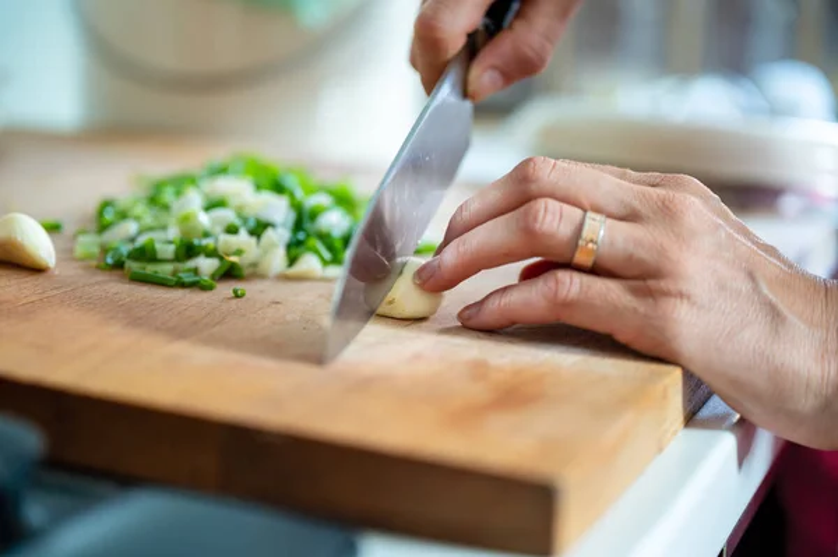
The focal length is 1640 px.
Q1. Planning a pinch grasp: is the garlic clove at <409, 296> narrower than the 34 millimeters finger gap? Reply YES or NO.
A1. YES

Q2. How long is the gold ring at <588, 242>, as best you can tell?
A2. About 20 millimeters, I think.

